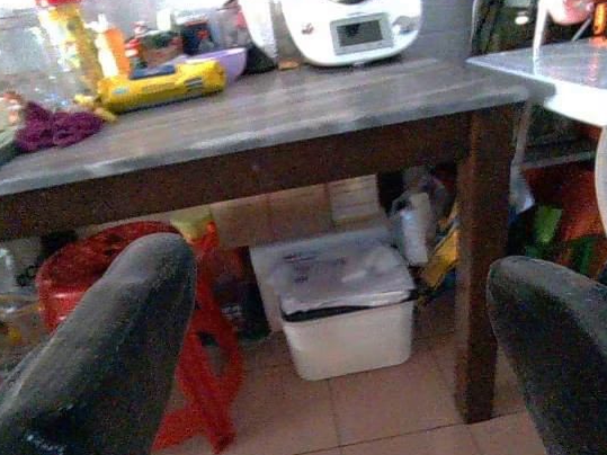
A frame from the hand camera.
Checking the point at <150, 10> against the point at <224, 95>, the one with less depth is the point at <224, 95>.
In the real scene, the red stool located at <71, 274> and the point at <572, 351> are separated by 93.4 centimeters, point to point.
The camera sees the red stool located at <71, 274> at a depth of 86.9 centimeters.
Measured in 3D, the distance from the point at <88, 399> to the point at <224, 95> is 89.2 centimeters.
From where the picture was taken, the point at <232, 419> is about 106.9 centimeters away.
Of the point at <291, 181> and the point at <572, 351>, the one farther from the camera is the point at <291, 181>.
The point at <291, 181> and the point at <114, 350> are 57.3 centimeters apart.
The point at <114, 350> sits 6.5 centimeters from the camera.
